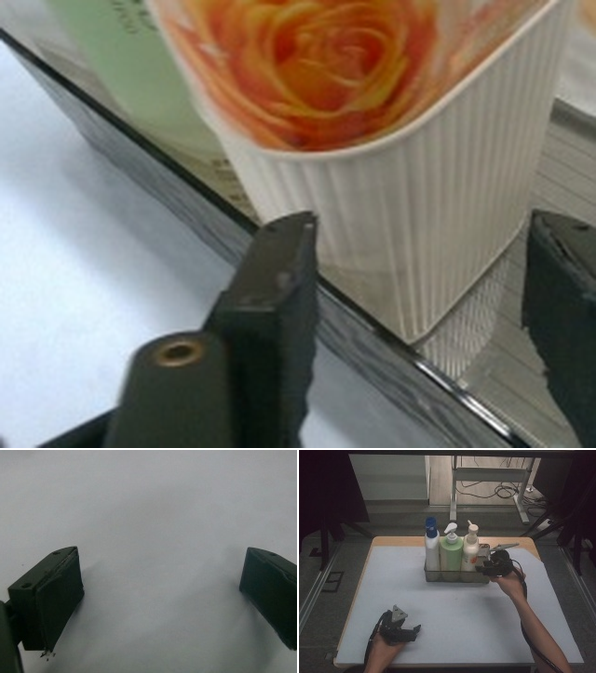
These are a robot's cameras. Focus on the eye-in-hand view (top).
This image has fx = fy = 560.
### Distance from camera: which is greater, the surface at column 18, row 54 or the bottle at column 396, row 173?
surface at column 18, row 54

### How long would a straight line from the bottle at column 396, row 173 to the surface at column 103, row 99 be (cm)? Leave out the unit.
11.9

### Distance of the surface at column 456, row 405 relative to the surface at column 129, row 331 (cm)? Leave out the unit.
14.7

